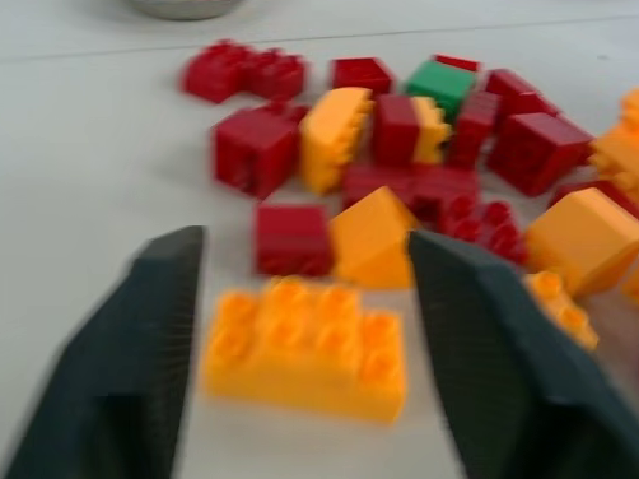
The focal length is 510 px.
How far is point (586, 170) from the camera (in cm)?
26.9
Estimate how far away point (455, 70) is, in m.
0.300
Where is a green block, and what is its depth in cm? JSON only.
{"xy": [439, 83], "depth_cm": 28.6}
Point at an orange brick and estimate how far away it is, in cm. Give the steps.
Position in the image: (303, 348)
Edges: (210, 329), (405, 361)
Apparent size = √((405 − 210)² + (361 − 329)²) = 198 px
Actual size ≈ 6.4 cm
Depth = focal length × actual size ÷ apparent size = 510 × 6.4 ÷ 198 = 16.5 cm
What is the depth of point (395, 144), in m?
0.248
